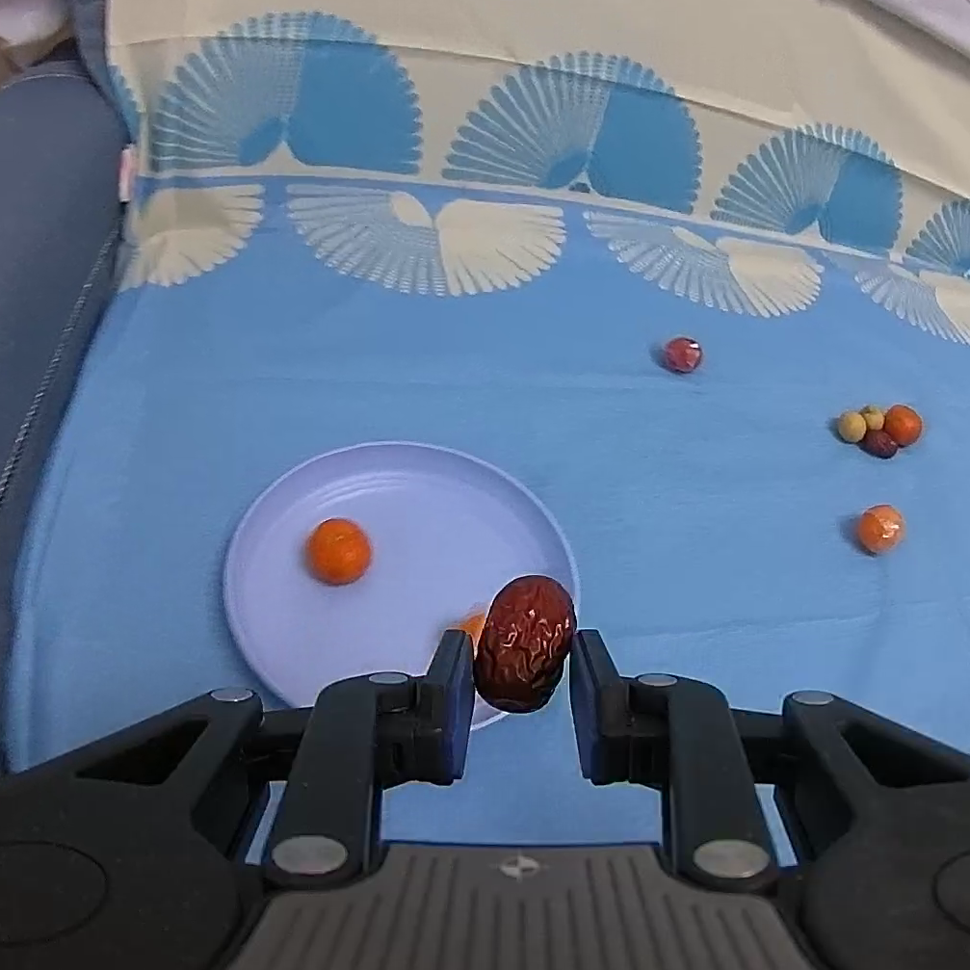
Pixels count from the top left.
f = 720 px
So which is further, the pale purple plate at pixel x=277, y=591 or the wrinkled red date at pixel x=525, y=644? pale purple plate
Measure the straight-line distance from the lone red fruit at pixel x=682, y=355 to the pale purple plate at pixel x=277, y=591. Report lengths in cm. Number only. 37.4
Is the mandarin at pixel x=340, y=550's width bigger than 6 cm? no
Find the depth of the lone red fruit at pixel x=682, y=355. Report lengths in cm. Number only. 58.4
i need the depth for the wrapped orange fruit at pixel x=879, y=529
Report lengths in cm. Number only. 48.2
